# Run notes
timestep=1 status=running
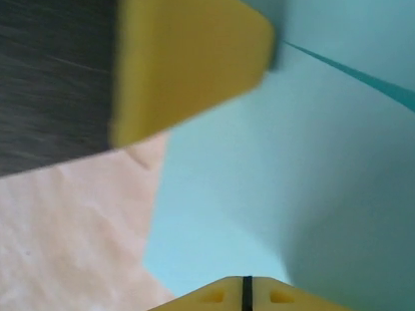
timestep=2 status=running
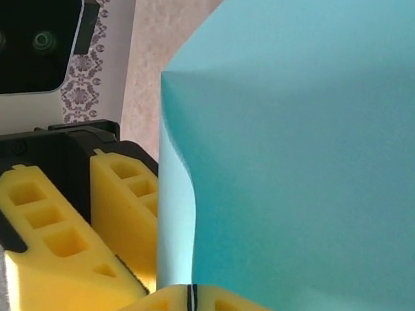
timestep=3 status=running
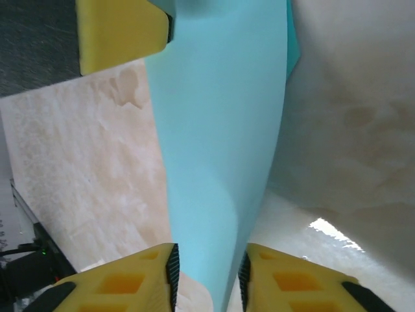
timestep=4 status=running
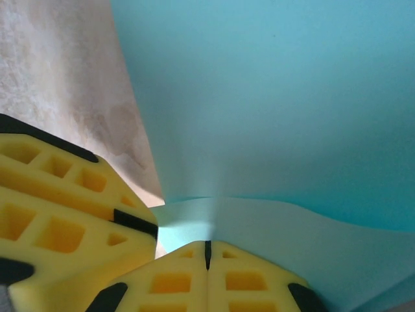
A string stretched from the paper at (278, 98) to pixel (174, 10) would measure 4 centimeters.
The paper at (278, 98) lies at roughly 6 centimeters from the camera.
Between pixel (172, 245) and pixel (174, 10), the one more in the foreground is pixel (174, 10).
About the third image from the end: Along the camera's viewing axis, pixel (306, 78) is 12 centimeters out.
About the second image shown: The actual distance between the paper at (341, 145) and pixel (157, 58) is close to 44 centimeters.
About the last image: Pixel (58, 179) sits 8 centimeters from the camera.
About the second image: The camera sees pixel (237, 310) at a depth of 8 centimeters.
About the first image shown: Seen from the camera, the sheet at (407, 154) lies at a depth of 8 centimeters.
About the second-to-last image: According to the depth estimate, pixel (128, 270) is 7 centimeters from the camera.
